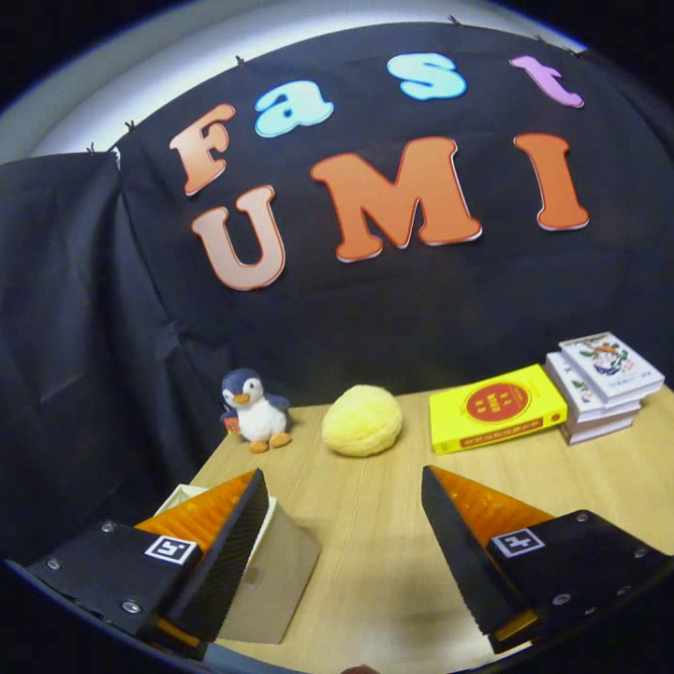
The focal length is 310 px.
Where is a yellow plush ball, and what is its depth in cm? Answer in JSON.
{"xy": [361, 422], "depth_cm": 55.6}
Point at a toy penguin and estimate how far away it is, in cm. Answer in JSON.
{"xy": [257, 410], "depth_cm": 68.2}
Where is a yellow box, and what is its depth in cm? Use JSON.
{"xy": [506, 405], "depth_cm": 51.9}
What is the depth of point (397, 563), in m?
0.332
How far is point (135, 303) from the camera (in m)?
0.910
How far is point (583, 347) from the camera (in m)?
0.546
